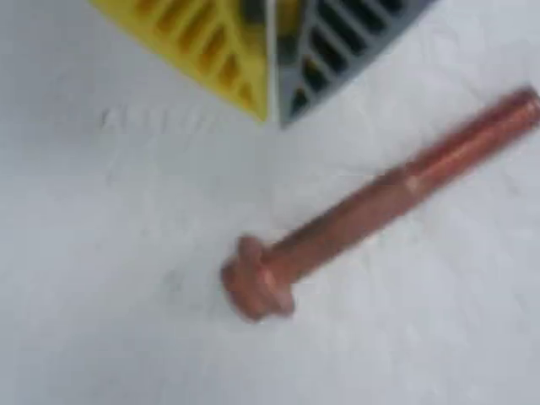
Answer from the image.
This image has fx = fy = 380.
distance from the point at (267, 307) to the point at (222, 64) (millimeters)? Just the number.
108
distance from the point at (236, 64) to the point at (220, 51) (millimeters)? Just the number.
7
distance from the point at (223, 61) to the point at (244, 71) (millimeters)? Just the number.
6
